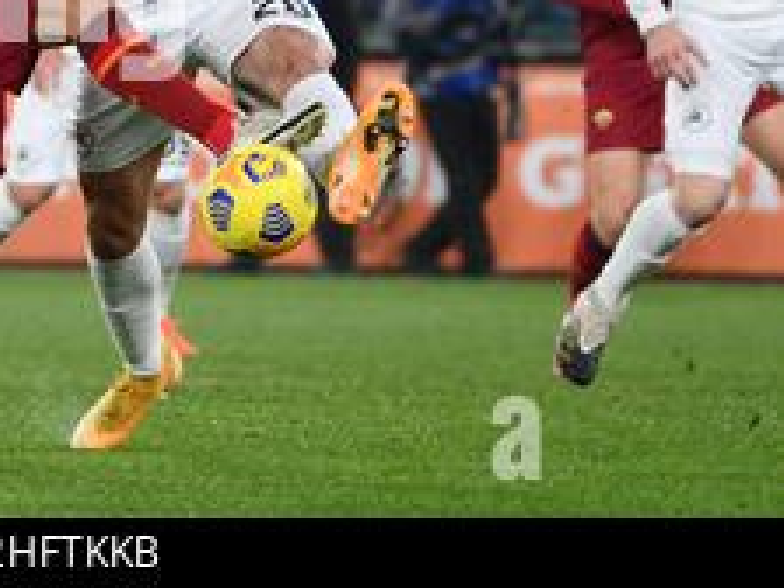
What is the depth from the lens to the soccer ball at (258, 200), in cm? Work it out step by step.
Edge pixels: (198, 200), (318, 200)
Actual span parallel to the image plane ~ 28.1 cm
Span in the image = 318 - 198 = 120 px
Focal length ~ 6690 px
Depth = focal length * actual span / span in the image = 6690 * 28.1 / 120 = 1566.6 cm
